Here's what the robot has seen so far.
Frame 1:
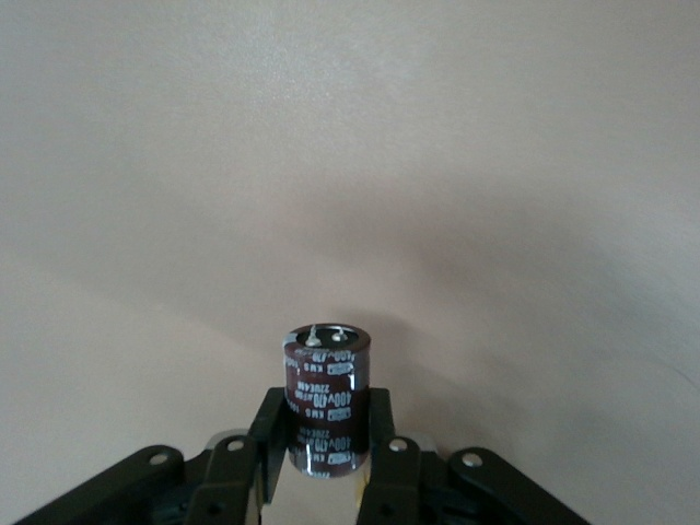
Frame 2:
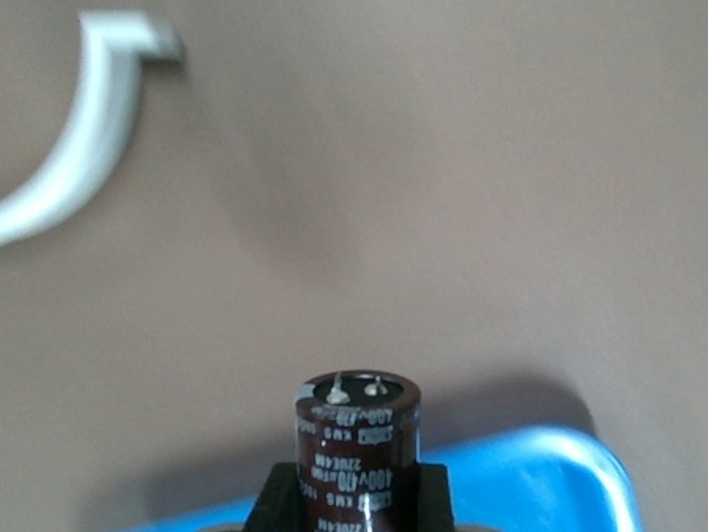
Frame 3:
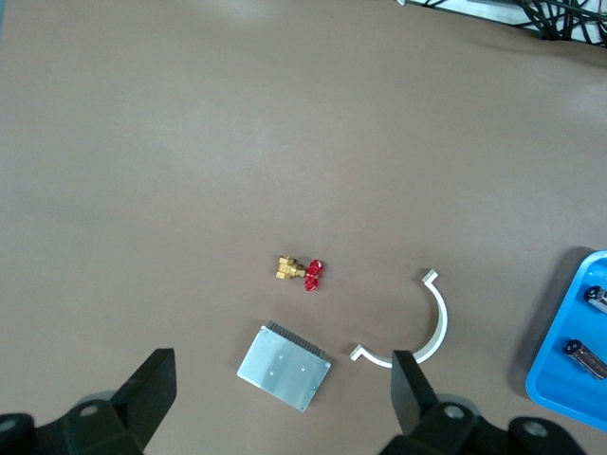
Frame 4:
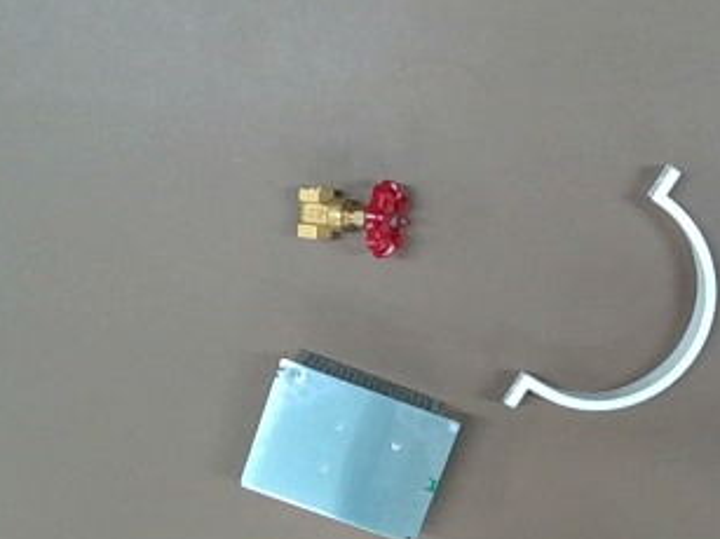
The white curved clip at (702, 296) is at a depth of 0.599 m.
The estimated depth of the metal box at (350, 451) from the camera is 0.630 m.
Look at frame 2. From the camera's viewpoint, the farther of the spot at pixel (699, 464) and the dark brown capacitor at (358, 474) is the spot at pixel (699, 464).
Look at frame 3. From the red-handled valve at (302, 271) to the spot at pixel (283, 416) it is 0.271 m.
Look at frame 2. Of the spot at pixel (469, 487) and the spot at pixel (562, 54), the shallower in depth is the spot at pixel (562, 54).
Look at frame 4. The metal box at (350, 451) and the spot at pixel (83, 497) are 0.217 m apart.
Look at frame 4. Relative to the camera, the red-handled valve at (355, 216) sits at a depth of 0.618 m.
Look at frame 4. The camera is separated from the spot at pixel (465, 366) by 0.648 m.
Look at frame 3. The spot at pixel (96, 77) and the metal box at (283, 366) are 0.595 m apart.
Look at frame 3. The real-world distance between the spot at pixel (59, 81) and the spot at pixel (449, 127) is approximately 0.677 m.
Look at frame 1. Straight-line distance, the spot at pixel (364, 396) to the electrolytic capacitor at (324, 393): 0.016 m.
